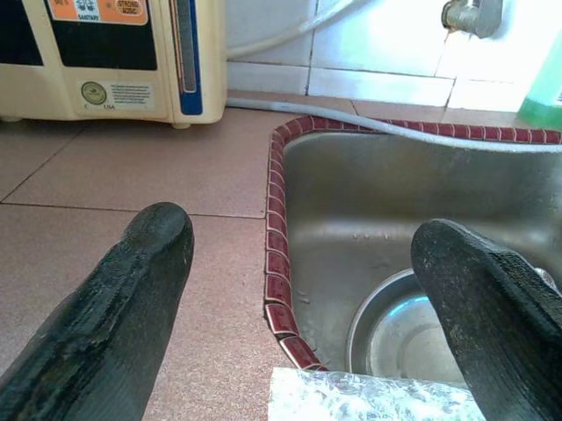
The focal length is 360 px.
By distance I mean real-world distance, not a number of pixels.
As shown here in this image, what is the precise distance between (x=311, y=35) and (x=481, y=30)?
0.185m

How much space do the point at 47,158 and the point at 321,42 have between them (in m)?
0.322

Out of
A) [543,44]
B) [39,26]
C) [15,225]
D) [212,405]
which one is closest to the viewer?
[212,405]

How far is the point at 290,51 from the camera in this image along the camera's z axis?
431 mm

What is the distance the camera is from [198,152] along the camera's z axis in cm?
31.5

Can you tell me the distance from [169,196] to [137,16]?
0.135m

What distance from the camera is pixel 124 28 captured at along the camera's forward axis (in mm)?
260

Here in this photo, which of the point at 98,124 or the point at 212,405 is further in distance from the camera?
the point at 98,124

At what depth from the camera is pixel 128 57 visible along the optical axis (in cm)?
27.2

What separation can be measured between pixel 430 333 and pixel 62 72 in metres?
0.379

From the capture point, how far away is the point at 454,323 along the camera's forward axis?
0.082 metres

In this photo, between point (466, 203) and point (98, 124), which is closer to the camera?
point (98, 124)

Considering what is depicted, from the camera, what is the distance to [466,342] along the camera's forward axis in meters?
0.077

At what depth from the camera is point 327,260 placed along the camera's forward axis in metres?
0.430

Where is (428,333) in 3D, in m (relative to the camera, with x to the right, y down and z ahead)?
(0.130, 0.111, 0.315)

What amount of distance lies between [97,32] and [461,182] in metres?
0.419

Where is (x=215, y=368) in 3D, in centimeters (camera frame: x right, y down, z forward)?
(-3.0, 7.0, 15.5)

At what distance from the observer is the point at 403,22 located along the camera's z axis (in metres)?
0.419

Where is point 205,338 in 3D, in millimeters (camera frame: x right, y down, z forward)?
(-38, 61, 166)

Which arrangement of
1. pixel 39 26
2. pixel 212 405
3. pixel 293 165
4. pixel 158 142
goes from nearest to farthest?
pixel 212 405, pixel 39 26, pixel 158 142, pixel 293 165

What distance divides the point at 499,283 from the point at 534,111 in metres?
0.480

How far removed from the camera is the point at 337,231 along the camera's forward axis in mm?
459

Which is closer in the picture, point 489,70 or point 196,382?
point 196,382
